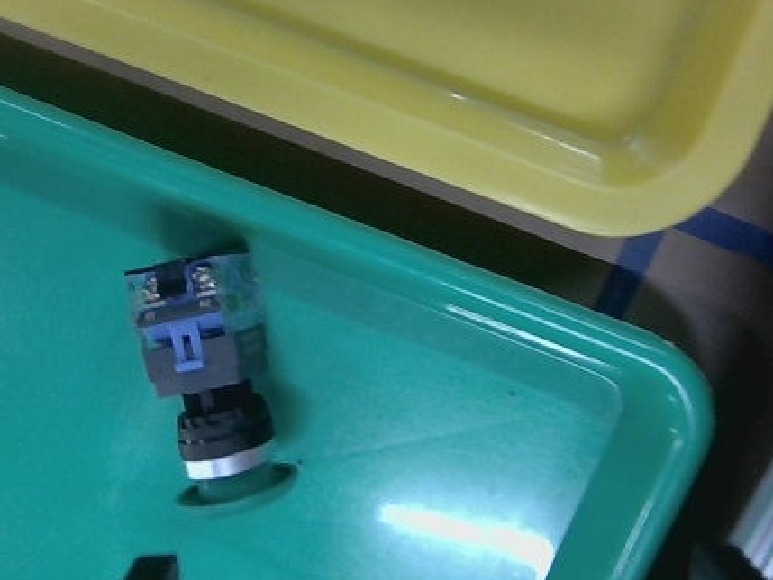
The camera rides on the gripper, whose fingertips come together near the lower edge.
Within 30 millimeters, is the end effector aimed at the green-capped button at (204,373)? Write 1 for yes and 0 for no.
0
